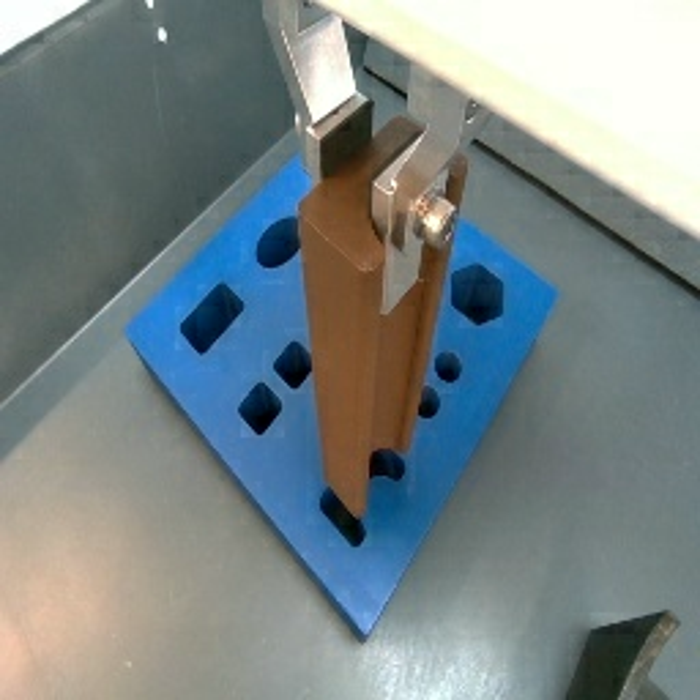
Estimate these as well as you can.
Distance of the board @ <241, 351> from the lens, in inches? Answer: 11.8
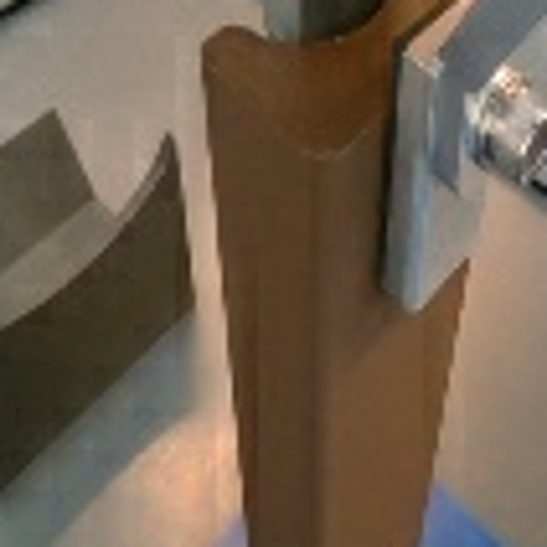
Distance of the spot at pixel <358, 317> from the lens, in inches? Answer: 5.9
